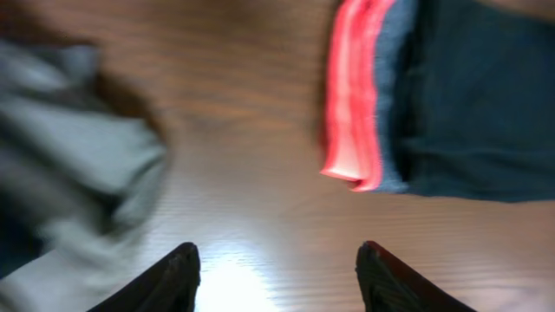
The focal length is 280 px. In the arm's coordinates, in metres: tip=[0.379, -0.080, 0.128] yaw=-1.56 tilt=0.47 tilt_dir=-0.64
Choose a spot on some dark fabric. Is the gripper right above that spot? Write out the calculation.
Dark fabric: at (473, 125)
Spot straight below the gripper: (227, 182)
Error right in the image ≈ 0.235 m
Error up in the image ≈ 0.049 m
Image right, in the arm's axes = (cos(yaw), sin(yaw)) = (cos(-1.56), sin(-1.56)) = (0.011, -1.000)
Image up, in the arm's axes = (-sin(yaw), cos(yaw)) = (1.000, 0.011)
Move = error right × image right + error up × image up = 0.235 × (0.011, -1.000) + 0.049 × (1.000, 0.011) = (0.052, -0.234) m
Goal = tip + move = (0.379, -0.080) + (0.052, -0.234) = (0.431, -0.314) m
Distance to move = √(0.052² + (-0.234)²) = 0.240 m
Lined up (within 0.02 m)? 0.240 ≥ 0.02, so no
